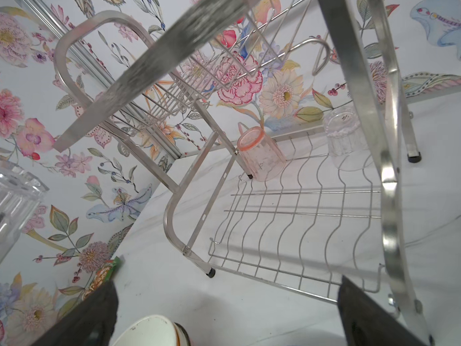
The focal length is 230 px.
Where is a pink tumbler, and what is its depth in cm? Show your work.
Position in the image: (261, 155)
Opposite edges: (242, 158), (272, 140)
Apparent size = sqrt((272 - 242)^2 + (158 - 140)^2) = 35 px
Actual size ≈ 6.1 cm
Distance from the camera = focal length * actual size / apparent size = 230 * 6.1 / 35 = 40.1 cm
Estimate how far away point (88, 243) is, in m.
0.732
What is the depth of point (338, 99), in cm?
52.3
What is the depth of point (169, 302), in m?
0.454
